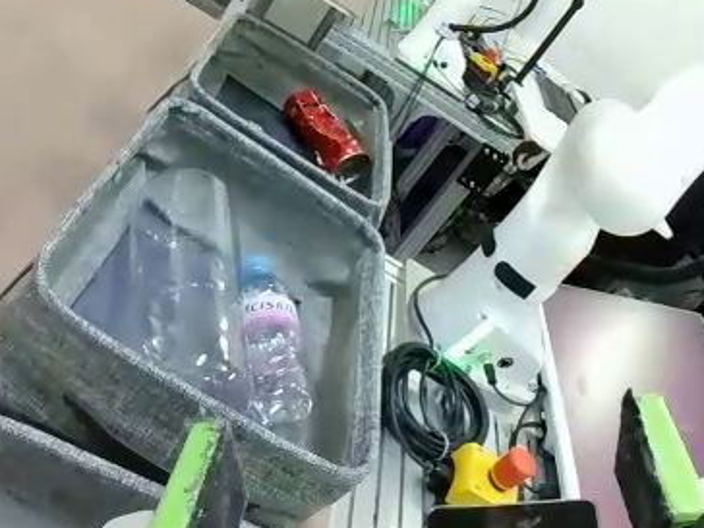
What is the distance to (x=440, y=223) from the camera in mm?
2121

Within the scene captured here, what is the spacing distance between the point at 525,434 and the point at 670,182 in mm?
388

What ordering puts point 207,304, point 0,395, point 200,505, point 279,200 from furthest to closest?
point 279,200 → point 207,304 → point 0,395 → point 200,505

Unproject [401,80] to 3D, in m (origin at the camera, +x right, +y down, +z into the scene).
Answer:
(0.134, -0.485, 1.810)

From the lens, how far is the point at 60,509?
0.334 meters

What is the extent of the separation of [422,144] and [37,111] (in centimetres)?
171.6

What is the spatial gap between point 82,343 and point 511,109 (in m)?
1.840

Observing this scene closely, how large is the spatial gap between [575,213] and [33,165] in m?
0.594

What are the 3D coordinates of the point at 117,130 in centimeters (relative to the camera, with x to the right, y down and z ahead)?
(-22.3, -12.6, 63.2)

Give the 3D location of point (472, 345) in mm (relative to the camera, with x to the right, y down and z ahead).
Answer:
(157, 106, 897)

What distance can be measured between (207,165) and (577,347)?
0.695 m

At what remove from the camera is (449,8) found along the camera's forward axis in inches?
72.80

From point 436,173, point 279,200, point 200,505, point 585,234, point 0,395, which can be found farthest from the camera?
point 436,173

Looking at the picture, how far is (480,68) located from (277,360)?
1773 millimetres

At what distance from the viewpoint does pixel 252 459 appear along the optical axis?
14.34 inches

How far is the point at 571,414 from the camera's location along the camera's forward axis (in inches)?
36.60

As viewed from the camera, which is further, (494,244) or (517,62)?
(517,62)

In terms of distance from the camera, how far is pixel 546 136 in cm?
199.7

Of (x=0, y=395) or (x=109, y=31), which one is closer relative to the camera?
(x=0, y=395)

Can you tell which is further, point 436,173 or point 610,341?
point 436,173

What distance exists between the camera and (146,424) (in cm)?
35.5

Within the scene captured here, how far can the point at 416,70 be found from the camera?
1.811m

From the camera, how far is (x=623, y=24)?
2.961 meters
